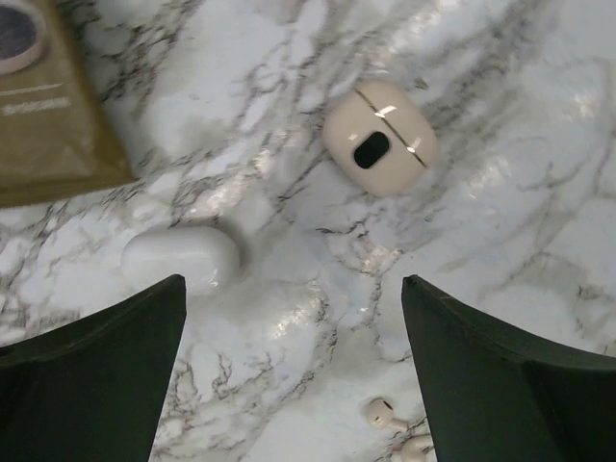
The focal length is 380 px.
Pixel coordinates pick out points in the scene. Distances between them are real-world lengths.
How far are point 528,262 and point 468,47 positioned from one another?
0.392 ft

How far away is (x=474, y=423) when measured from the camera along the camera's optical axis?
85mm

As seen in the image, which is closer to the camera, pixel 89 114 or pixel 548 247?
pixel 89 114

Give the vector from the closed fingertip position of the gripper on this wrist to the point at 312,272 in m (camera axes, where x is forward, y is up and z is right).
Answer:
(0.075, -0.003, 0.007)

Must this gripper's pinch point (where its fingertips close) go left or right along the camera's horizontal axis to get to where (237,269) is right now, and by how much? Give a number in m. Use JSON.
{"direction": "left", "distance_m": 0.035}

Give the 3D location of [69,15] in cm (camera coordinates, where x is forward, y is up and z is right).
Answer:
(19.4, 11.5, -12.6)

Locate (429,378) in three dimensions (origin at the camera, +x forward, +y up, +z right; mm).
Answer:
(116, -44, 37)

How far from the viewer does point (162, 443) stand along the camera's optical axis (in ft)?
0.894

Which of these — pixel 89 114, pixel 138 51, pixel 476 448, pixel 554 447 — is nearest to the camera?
pixel 554 447

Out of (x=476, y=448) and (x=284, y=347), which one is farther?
(x=284, y=347)

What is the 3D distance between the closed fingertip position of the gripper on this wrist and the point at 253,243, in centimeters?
7.9

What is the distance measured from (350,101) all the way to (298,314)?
0.127m

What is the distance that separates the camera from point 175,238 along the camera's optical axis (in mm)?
203

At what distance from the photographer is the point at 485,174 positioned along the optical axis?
0.199 metres

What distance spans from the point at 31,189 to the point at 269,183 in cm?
12.3

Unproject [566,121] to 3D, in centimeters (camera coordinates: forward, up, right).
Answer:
(18.8, 5.7, 12.9)

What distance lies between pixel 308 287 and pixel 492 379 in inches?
6.12

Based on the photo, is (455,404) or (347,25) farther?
(347,25)

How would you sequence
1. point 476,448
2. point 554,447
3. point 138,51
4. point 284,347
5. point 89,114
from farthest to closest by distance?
point 284,347, point 138,51, point 89,114, point 476,448, point 554,447

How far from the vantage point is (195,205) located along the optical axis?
218 millimetres

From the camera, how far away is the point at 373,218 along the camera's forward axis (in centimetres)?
21.1

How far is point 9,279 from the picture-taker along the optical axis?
24.4cm

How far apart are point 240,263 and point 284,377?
0.273 ft

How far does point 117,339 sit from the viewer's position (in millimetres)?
96

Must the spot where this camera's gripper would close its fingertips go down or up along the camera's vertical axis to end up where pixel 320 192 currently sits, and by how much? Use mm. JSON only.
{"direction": "up", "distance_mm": 42}

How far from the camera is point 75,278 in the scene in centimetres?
23.9

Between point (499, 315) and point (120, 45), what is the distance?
0.258m
